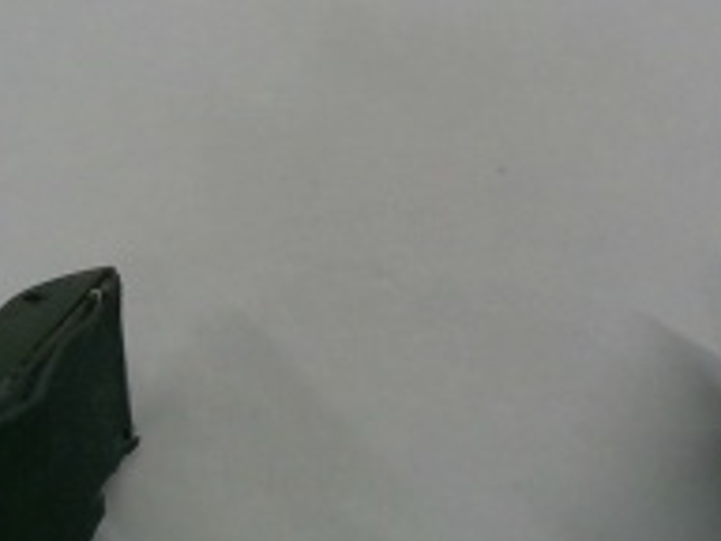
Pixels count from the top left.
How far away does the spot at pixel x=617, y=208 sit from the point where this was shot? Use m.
0.123
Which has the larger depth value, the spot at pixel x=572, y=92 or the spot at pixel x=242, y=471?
spot at pixel x=572, y=92
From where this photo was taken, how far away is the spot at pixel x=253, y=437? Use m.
0.105
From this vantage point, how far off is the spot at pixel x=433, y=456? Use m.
0.105
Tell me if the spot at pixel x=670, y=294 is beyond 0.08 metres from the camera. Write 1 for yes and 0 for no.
1
